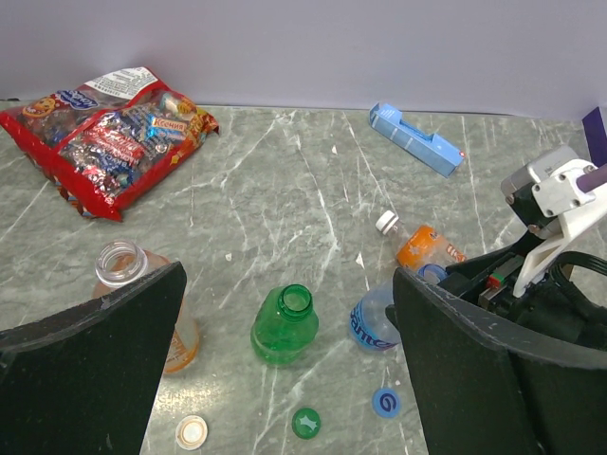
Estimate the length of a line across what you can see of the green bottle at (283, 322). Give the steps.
Physical size ≈ 5.6 cm
Edges: (263, 302), (306, 345)
Size in the image = √((306 − 263)² + (345 − 302)²) = 61 px
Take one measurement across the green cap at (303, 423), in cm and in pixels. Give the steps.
Physical size ≈ 3.0 cm
Edges: (291, 423), (320, 423)
Size in the image = 320 − 291 = 29 px
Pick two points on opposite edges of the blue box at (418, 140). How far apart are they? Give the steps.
Physical size ≈ 17.0 cm
Edges: (372, 109), (457, 167)
Size in the image = √((457 − 372)² + (167 − 109)²) = 103 px
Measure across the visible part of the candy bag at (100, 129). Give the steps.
Physical size ≈ 20.2 cm
Edges: (47, 177), (158, 78)
Size in the image = √((158 − 47)² + (177 − 78)²) = 149 px
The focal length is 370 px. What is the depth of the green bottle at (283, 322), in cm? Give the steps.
Depth = focal length × physical size ÷ size in the image = 370 × 5.6 ÷ 61 = 34.0 cm
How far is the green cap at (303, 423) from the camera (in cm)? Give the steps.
Depth = focal length × physical size ÷ size in the image = 370 × 3.0 ÷ 29 = 38.3 cm
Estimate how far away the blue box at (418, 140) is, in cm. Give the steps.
Depth = focal length × physical size ÷ size in the image = 370 × 17.0 ÷ 103 = 61.1 cm
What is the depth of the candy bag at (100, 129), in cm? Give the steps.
Depth = focal length × physical size ÷ size in the image = 370 × 20.2 ÷ 149 = 50.2 cm
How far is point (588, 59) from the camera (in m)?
0.639
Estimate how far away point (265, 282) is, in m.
0.471
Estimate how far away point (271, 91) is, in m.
0.614
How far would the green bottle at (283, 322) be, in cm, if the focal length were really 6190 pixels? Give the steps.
Depth = focal length × physical size ÷ size in the image = 6190 × 5.6 ÷ 61 = 568.3 cm
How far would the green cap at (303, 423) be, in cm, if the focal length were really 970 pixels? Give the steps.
Depth = focal length × physical size ÷ size in the image = 970 × 3.0 ÷ 29 = 100.3 cm
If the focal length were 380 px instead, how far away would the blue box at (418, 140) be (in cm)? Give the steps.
Depth = focal length × physical size ÷ size in the image = 380 × 17.0 ÷ 103 = 62.7 cm
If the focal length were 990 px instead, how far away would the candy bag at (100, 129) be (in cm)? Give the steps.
Depth = focal length × physical size ÷ size in the image = 990 × 20.2 ÷ 149 = 134.2 cm
